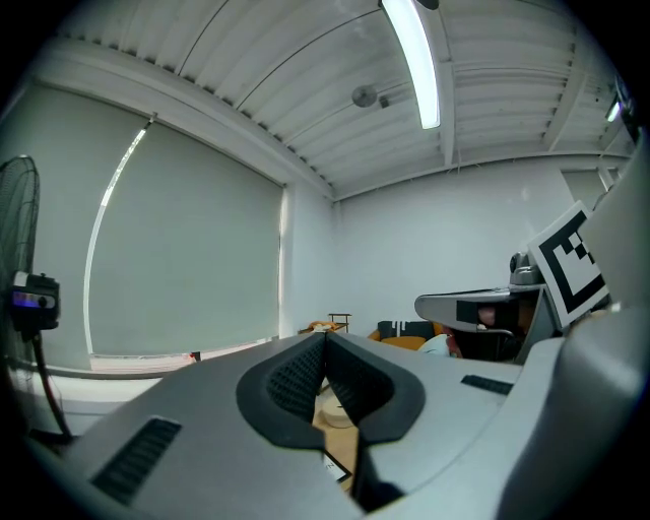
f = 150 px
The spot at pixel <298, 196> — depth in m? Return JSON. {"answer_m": 2.18}
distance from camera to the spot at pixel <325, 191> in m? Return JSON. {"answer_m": 2.76}
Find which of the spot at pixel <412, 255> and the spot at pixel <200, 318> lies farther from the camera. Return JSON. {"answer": "spot at pixel <412, 255>"}
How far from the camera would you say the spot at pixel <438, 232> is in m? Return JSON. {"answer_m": 2.06}
